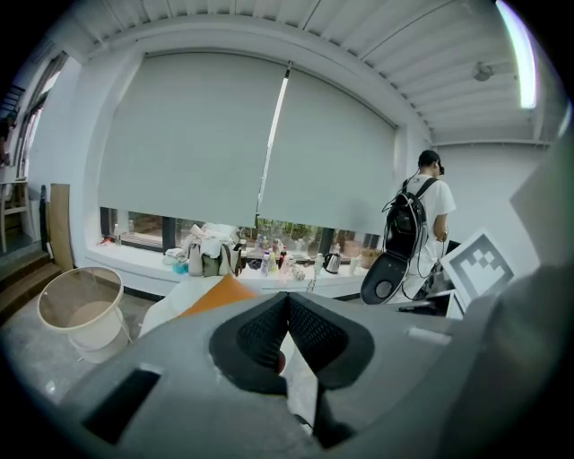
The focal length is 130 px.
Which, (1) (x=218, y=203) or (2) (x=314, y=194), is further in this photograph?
(2) (x=314, y=194)

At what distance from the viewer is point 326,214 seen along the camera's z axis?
1.407 meters

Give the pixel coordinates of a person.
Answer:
[430,216]

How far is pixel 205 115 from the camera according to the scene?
0.859 meters

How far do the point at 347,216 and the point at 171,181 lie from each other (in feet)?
5.891

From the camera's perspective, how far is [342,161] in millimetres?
1342

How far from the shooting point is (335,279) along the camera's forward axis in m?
1.373

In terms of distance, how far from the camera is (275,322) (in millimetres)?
86

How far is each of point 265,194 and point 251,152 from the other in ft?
1.287

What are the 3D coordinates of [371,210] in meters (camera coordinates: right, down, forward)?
(1.101, -0.207, 1.617)

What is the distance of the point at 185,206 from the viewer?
976 mm

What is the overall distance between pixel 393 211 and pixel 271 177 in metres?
1.017

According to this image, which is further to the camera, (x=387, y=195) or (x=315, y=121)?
(x=387, y=195)

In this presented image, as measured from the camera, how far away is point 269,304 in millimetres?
87

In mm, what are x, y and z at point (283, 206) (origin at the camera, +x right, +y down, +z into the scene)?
(-44, -180, 1247)

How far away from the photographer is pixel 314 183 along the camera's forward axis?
1.294 meters

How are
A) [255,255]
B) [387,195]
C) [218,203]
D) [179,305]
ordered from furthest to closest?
[387,195], [255,255], [218,203], [179,305]

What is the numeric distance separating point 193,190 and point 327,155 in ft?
4.314
